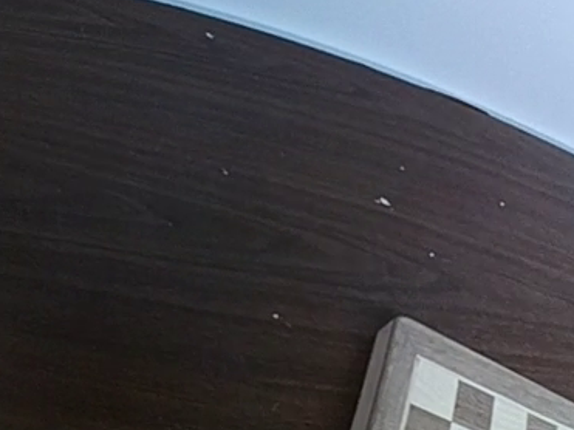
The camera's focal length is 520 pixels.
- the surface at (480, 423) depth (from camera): 28.9 centimetres
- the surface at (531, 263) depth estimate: 43.1 centimetres
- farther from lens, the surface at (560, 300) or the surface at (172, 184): the surface at (560, 300)
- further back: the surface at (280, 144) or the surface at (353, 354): the surface at (280, 144)
